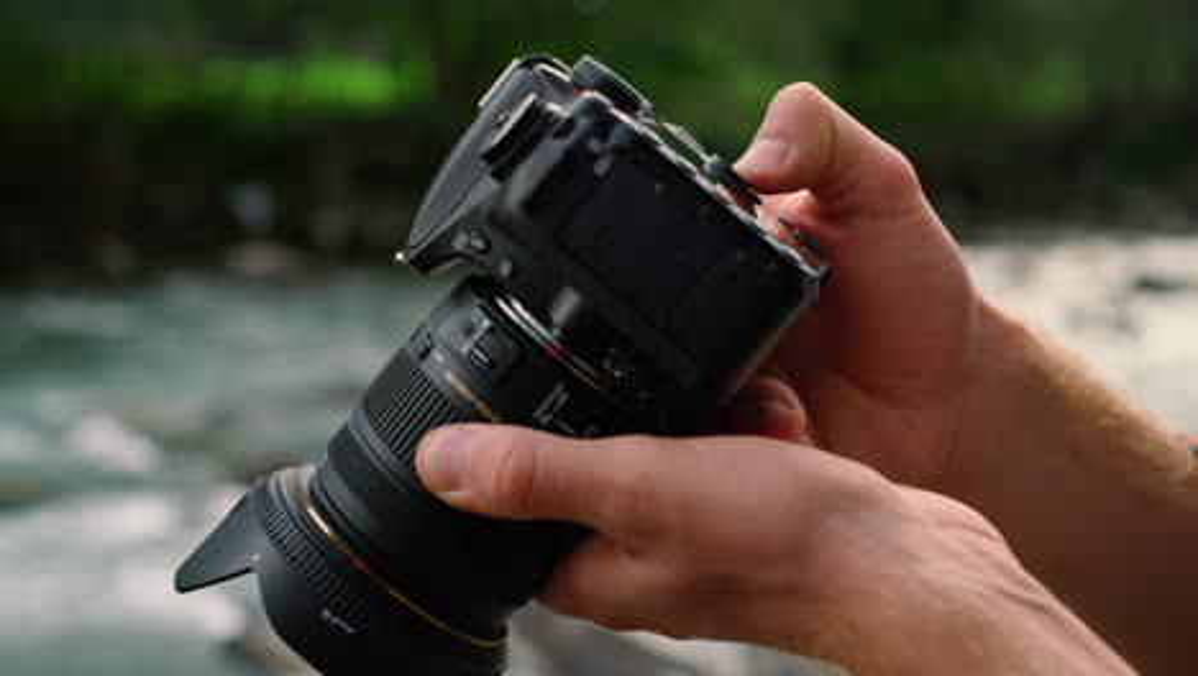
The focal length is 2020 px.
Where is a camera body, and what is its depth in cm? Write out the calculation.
Pixel: (613, 241)
Endpoints: (474, 124), (756, 364)
Size in pixels = √((756 - 474)² + (364 - 124)²) = 370 px
Actual size ≈ 10.0 cm
Distance from the camera = focal length · actual size / size in pixels = 2020 · 10.0 / 370 = 54.6 cm
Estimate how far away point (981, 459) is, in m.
0.68
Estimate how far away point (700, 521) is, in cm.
52.8
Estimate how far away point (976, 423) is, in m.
0.68
